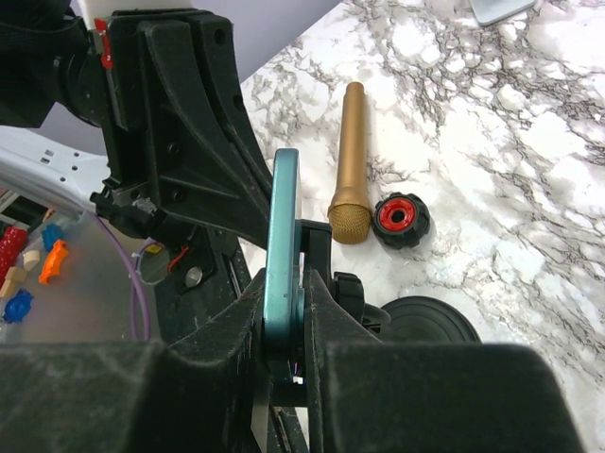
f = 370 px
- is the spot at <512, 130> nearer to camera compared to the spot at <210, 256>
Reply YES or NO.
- YES
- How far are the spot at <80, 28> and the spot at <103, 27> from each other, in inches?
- ~2.9 in
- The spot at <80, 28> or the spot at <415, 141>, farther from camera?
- The spot at <415, 141>
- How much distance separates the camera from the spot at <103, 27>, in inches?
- ~6.1 in
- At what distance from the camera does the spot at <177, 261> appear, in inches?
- ~21.5 in
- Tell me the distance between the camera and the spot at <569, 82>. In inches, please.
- ~14.8 in
